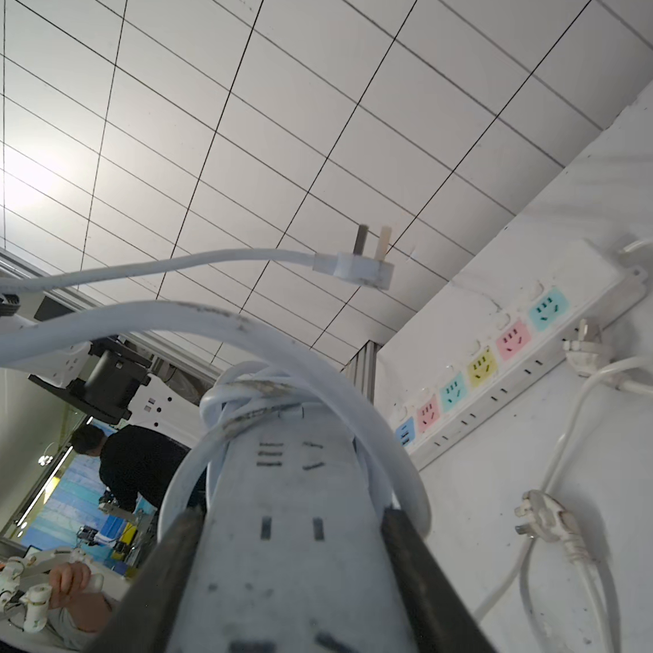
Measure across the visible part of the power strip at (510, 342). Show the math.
Physical size ~ 7.4 cm
Edge pixels: (492, 319), (538, 378)
Apparent size = sqrt((538 - 492)**2 + (378 - 319)**2) = 75 px
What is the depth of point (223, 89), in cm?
56.2
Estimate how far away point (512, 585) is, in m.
0.304
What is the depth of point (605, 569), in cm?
25.4
